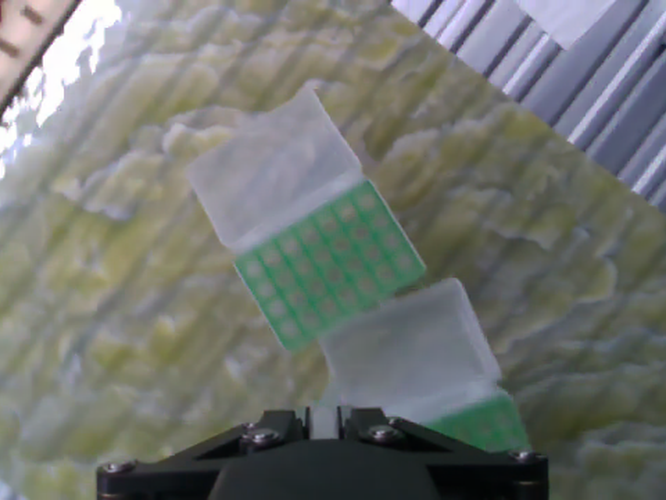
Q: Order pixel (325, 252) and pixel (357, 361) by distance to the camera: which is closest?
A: Pixel (325, 252)
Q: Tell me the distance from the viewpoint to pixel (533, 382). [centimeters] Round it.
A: Approx. 63 cm
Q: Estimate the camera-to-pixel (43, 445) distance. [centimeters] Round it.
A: Approx. 63 cm
